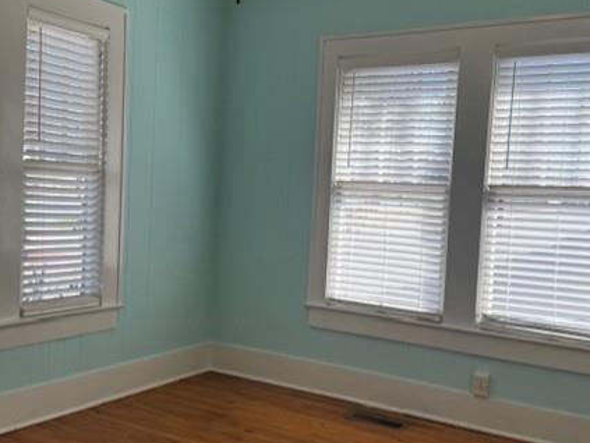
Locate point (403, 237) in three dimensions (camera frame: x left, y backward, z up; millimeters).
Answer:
(-640, -3961, -95)

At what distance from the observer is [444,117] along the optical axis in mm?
3802

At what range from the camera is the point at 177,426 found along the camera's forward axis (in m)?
3.59

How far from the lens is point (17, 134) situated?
3.36 metres

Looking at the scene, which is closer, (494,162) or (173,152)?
(494,162)

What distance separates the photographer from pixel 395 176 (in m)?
3.97

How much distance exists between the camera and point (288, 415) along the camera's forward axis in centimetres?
382

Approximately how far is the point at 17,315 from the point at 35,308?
0.11 m

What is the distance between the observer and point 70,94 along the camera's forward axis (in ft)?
11.9

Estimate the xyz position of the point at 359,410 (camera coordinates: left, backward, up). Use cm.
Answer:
(-38, -397, -111)

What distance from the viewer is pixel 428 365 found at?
3.89m

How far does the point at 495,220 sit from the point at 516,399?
3.18 feet

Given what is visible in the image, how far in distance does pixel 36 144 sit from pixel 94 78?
1.75ft

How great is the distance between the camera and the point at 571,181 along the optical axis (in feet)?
11.2

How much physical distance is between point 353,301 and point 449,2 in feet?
6.02

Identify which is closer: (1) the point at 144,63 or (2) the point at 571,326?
(2) the point at 571,326

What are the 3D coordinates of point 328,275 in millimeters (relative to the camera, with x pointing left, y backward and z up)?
(-211, -4230, -337)

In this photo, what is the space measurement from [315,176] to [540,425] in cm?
193

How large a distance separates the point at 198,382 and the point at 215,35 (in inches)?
90.9

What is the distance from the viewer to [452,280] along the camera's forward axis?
3.78 metres

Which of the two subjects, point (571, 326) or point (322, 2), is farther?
point (322, 2)
